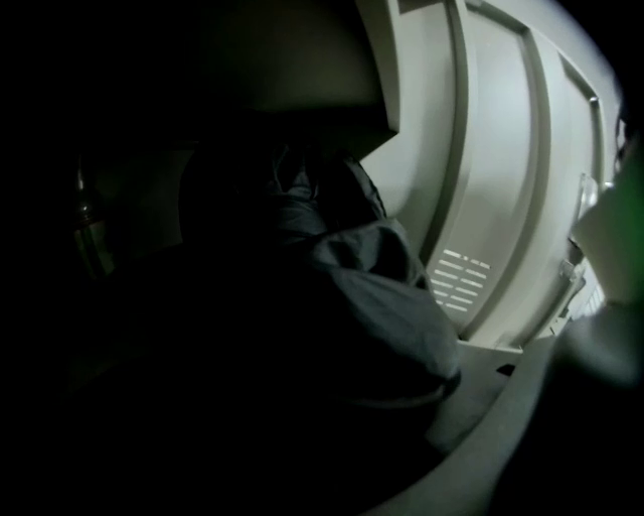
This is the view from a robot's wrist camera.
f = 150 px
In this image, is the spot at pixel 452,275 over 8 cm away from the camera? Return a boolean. true
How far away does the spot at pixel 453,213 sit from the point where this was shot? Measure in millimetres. 96 mm
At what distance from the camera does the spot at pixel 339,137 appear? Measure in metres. 0.126 m
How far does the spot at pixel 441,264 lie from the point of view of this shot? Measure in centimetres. 12.5 cm
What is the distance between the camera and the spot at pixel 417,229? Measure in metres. 0.130 m
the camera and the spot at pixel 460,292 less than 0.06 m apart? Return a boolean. false
